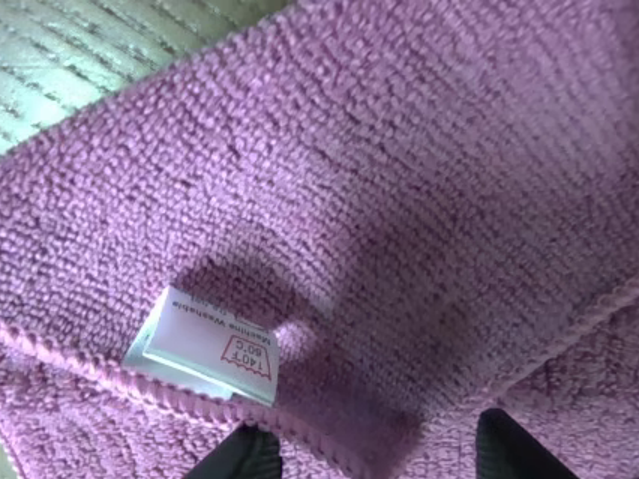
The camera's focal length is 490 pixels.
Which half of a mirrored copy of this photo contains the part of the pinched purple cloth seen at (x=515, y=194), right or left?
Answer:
left
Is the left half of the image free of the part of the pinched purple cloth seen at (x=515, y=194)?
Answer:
yes
